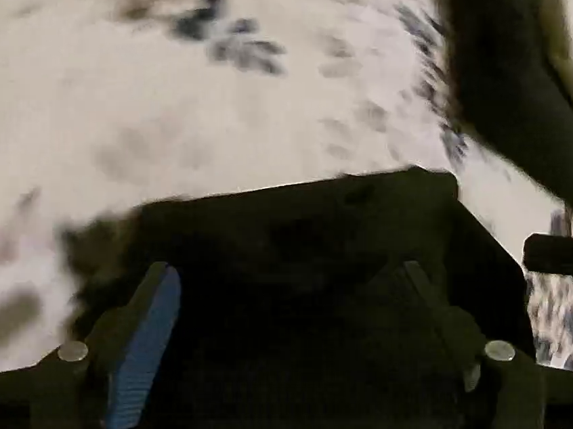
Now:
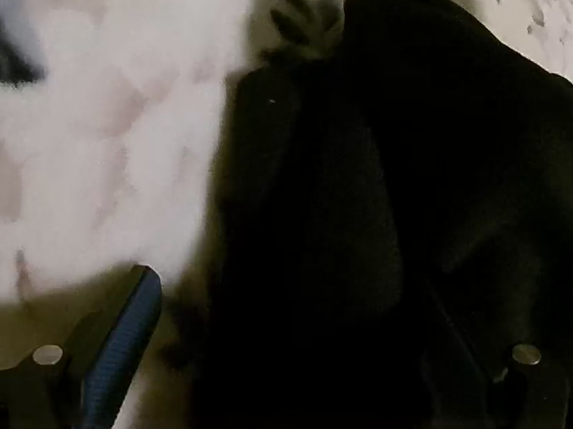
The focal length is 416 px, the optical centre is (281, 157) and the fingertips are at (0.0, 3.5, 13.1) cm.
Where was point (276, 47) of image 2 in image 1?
[80, 287]
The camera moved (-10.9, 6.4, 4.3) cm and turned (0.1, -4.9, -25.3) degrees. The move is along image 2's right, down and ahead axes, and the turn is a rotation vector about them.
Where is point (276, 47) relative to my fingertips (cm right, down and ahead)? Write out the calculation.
In image 1: (80, 287)
Lens distortion: too large to triangulate
Depth by eye ≈ 15.5 cm
Right of the camera = (x − centre x) × depth ÷ focal length = (276 − 281) × 15.5 ÷ 416 = -0.2 cm
Down from the camera = (y − centre y) × depth ÷ focal length = (47 − 157) × 15.5 ÷ 416 = -4.1 cm
Offset = (right, down, depth) − fingertips = (-0.2, -4.1, 15.5) − (0.0, 3.5, 13.1) = (-0.2, -7.6, 2.4) cm
Between the fingers? no
